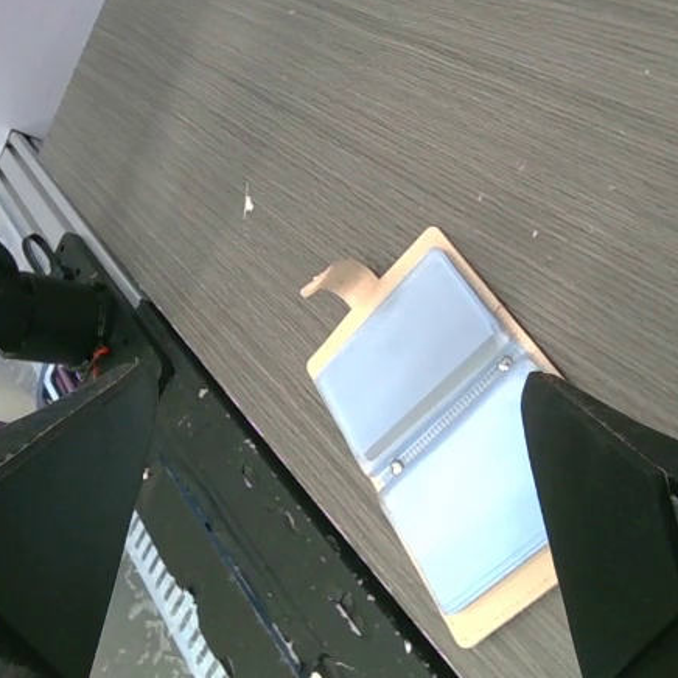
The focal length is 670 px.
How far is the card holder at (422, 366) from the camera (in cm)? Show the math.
Physical size ≈ 15.9 cm
Opposite edges: (379, 279), (549, 587)
Apparent size = √((549 - 379)² + (587 - 279)²) = 352 px
Depth = focal length × physical size / apparent size = 670 × 15.9 / 352 = 30.3 cm
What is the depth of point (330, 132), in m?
0.385
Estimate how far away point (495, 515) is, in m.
0.274
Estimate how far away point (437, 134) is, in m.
0.335
